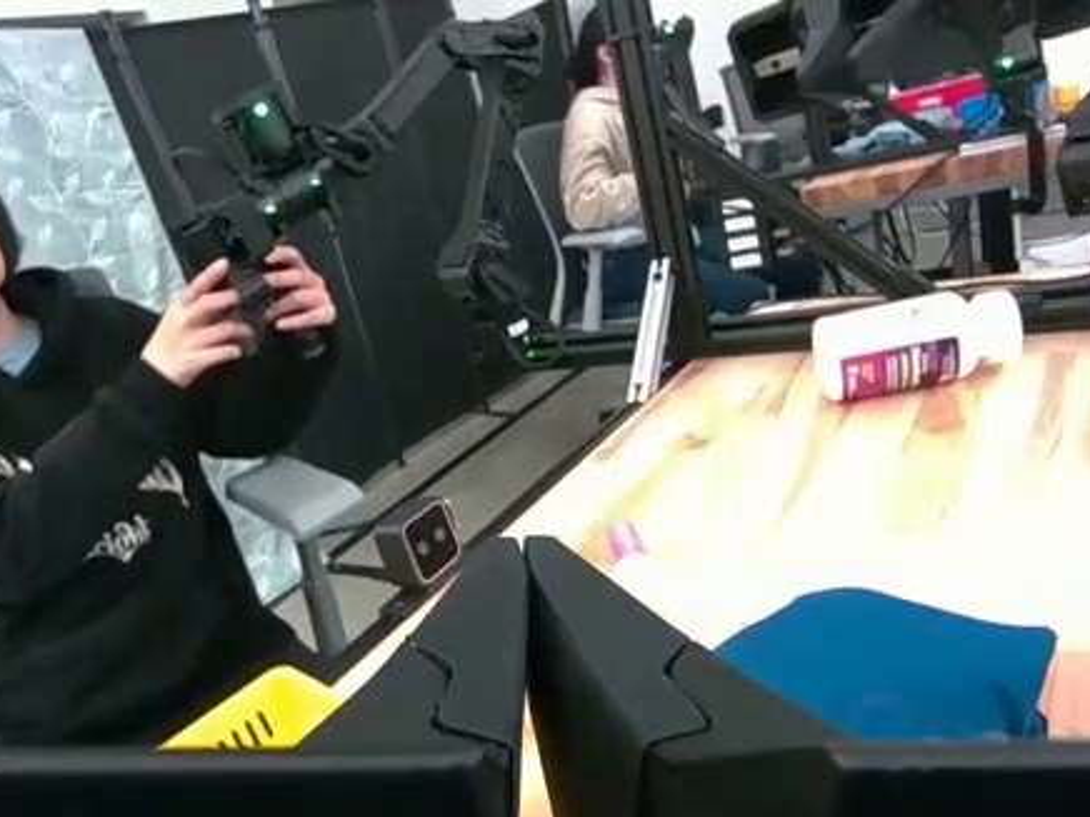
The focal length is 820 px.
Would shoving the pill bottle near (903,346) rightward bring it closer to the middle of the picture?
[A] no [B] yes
[A]
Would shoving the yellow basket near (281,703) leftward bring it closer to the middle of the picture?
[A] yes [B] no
[B]
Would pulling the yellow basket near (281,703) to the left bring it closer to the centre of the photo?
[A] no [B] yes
[A]
